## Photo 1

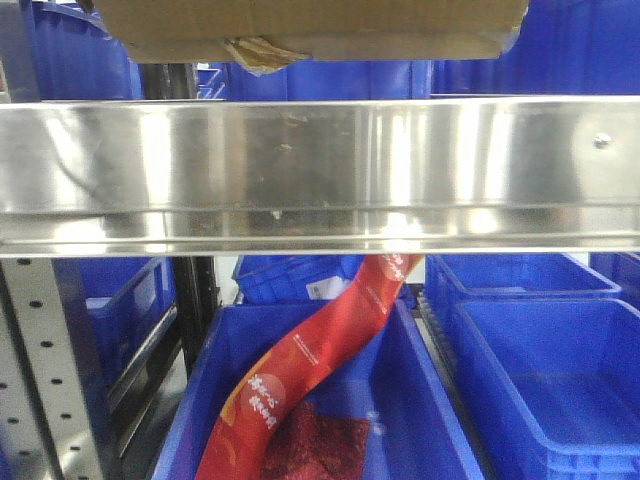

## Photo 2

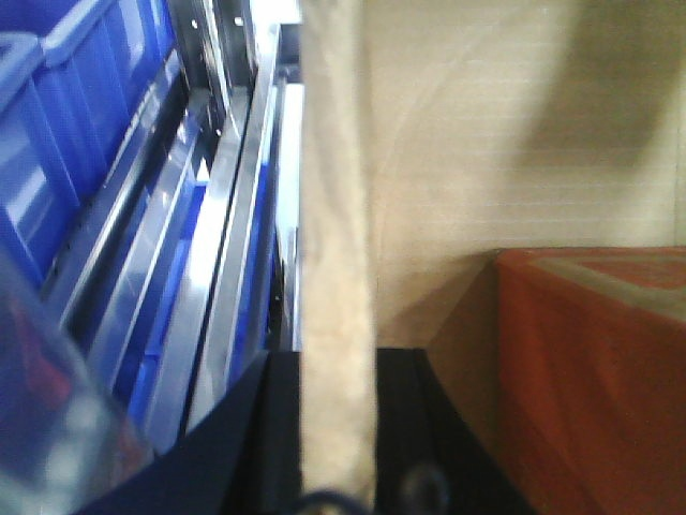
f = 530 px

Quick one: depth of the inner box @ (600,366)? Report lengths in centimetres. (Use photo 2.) 17.3
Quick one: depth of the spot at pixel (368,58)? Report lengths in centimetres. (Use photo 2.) 23.6
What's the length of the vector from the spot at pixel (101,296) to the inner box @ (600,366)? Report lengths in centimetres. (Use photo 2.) 42.5
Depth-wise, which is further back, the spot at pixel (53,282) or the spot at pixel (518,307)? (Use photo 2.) spot at pixel (53,282)
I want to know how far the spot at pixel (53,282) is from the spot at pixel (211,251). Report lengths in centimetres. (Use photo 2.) 14.1
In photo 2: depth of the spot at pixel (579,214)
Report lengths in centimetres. 24.8
